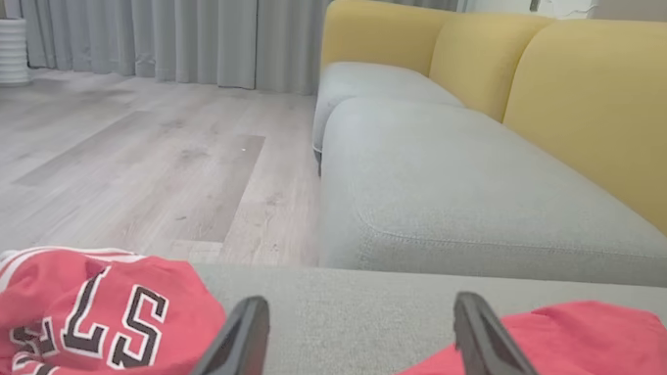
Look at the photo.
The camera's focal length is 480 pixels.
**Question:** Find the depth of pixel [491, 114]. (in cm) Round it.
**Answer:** 180 cm.

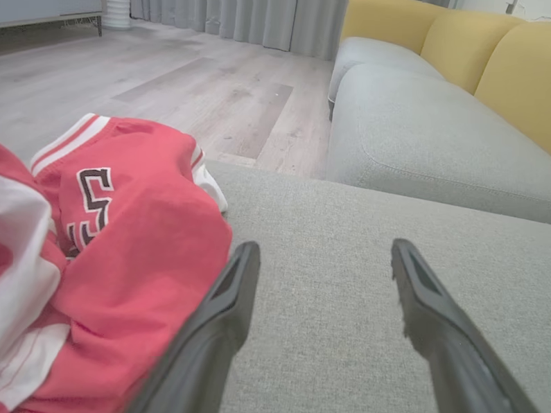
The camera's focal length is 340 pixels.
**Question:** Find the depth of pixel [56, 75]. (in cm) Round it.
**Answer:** 182 cm.

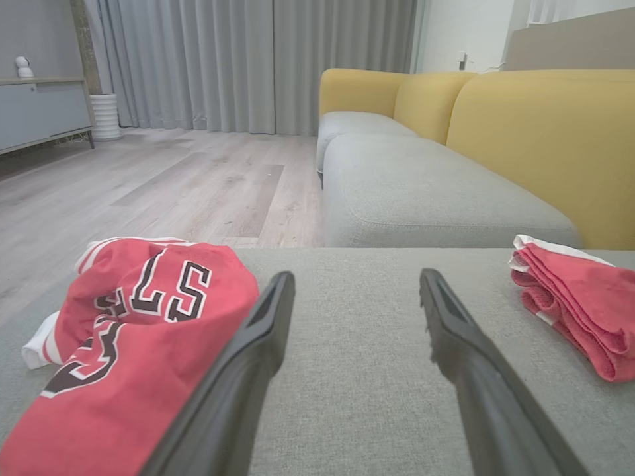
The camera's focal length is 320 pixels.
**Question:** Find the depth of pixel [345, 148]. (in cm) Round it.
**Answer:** 127 cm.

